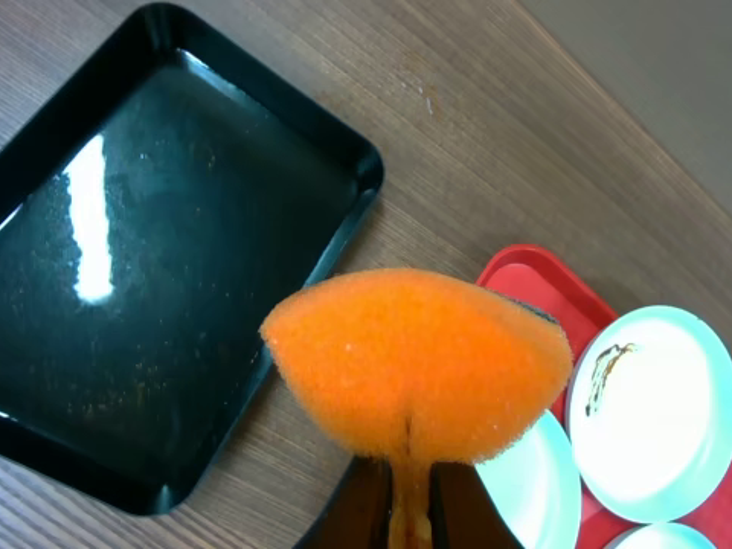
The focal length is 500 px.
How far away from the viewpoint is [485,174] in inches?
16.64

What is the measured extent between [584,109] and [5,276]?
48.4 cm

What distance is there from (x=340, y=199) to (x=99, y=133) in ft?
0.535

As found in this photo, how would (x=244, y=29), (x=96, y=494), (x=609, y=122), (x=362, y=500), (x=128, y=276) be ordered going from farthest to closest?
(x=609, y=122), (x=244, y=29), (x=128, y=276), (x=96, y=494), (x=362, y=500)

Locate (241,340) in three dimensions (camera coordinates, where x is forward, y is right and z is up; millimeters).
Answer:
(344, -83, -45)

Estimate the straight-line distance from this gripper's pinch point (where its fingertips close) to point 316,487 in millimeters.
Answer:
278

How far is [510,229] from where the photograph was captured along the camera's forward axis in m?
0.422

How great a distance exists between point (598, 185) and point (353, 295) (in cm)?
44.2

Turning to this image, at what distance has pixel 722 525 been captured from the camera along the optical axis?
0.436 meters

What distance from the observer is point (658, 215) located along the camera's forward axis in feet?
1.554

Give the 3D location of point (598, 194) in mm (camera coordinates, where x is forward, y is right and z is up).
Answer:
(456, 224, 77)

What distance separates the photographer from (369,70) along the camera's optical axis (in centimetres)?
40.6

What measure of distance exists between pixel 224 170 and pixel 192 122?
1.54 inches

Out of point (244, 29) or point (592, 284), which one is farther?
point (592, 284)

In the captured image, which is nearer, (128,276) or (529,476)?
(128,276)

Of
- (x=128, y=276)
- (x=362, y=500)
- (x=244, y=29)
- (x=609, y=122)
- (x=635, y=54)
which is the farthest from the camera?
(x=609, y=122)

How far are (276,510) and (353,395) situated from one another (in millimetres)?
296

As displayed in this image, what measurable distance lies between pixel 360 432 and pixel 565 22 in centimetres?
49.4

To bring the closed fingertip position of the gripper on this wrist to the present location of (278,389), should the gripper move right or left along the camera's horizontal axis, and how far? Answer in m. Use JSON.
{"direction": "left", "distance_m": 0.068}

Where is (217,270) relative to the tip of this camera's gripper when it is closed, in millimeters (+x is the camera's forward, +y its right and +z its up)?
(252, -108, 37)

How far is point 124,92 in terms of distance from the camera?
0.346 meters

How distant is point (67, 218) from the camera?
32.7 cm

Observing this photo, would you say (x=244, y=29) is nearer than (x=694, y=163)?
Yes

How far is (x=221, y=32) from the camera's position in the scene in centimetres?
33.9

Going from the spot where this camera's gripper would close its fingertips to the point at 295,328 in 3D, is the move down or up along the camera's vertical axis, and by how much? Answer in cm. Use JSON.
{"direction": "up", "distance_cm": 2.4}

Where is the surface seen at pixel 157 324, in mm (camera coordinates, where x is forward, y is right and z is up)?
(332, -133, -32)

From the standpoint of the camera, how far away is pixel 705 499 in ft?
1.313
